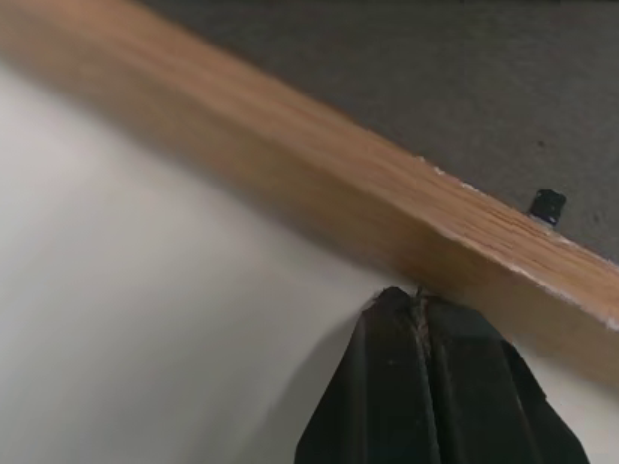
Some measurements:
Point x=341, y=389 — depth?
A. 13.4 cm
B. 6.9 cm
B. 6.9 cm
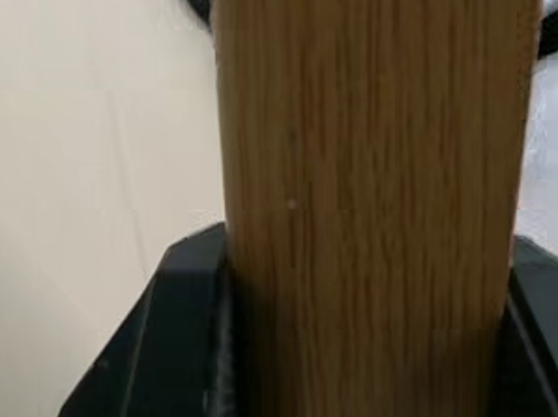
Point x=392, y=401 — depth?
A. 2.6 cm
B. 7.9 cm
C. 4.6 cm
B. 7.9 cm
